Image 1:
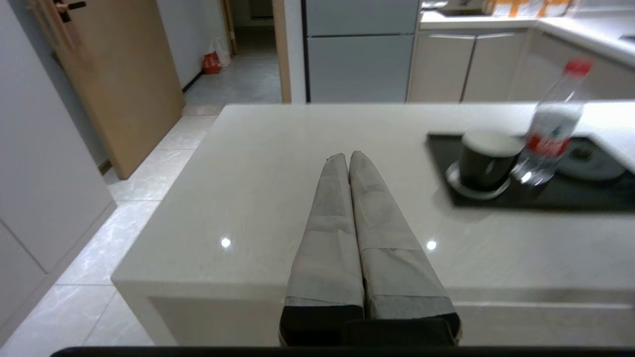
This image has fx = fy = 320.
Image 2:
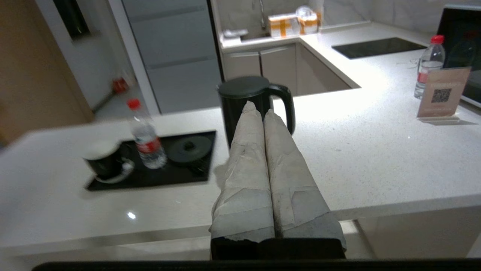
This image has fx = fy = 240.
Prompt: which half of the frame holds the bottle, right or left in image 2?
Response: left

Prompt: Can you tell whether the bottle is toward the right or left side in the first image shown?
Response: right

